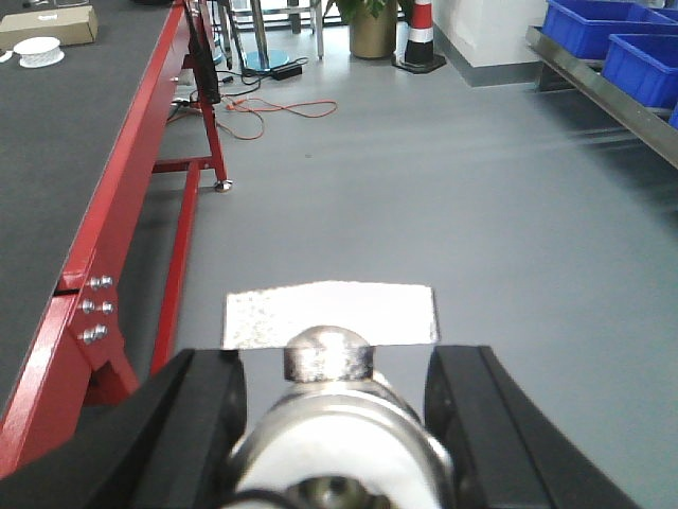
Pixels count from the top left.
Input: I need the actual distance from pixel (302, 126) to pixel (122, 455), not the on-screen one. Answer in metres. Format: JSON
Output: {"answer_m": 2.607}
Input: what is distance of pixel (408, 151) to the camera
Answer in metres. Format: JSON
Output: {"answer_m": 2.378}
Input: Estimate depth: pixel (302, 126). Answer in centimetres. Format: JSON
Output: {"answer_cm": 262.4}
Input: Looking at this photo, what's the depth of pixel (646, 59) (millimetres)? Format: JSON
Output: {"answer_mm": 1880}
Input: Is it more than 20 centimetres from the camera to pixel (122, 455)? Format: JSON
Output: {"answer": false}
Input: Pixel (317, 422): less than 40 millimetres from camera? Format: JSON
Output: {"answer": false}
